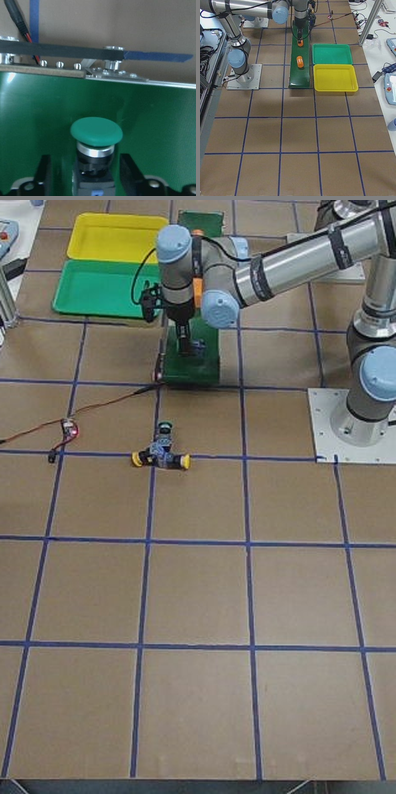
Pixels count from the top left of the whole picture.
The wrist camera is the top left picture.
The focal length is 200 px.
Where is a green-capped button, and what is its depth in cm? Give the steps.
Position in the image: (96, 133)
Edge pixels: (70, 131), (122, 131)
Span in pixels = 122 - 70 = 52 px
Actual span ≈ 4.0 cm
Depth = focal length * actual span / span in pixels = 200 * 4.0 / 52 = 15.4 cm
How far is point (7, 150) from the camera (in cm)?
17.7
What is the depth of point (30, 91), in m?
0.168
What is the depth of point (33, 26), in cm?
22.9
